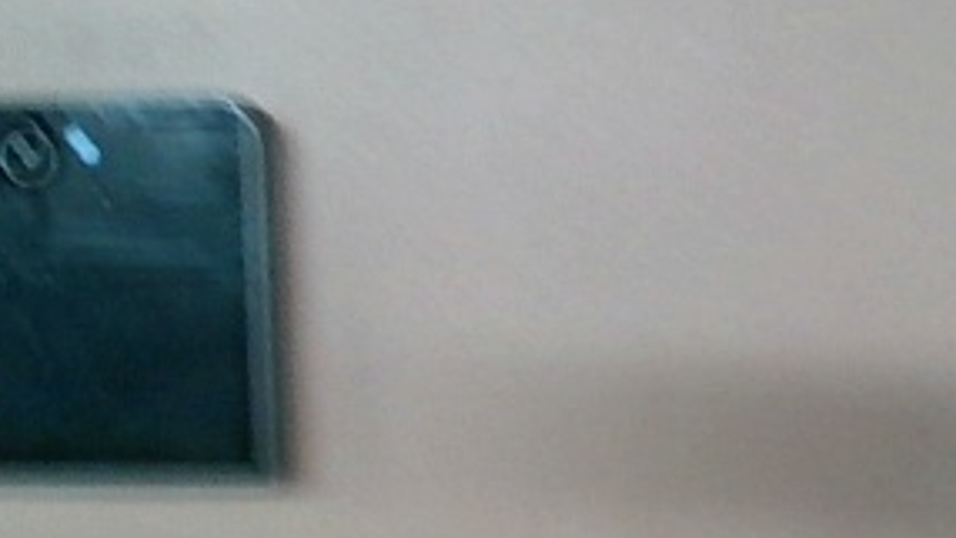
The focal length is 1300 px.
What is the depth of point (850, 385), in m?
0.282
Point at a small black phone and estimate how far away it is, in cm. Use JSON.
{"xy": [101, 222], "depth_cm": 27.6}
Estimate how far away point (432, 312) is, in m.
0.285
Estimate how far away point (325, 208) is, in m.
0.283
